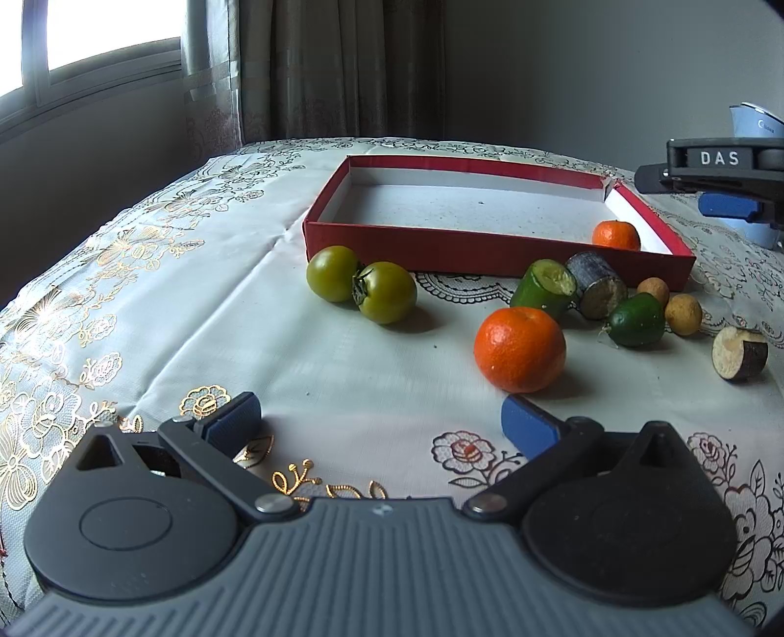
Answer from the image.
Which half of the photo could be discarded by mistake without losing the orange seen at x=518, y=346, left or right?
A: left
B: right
A: left
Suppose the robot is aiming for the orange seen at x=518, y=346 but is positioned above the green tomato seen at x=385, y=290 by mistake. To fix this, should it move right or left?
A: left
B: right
B: right
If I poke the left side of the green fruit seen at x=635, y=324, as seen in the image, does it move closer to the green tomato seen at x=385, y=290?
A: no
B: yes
A: no
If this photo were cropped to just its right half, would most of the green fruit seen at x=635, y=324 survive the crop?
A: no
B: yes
B: yes
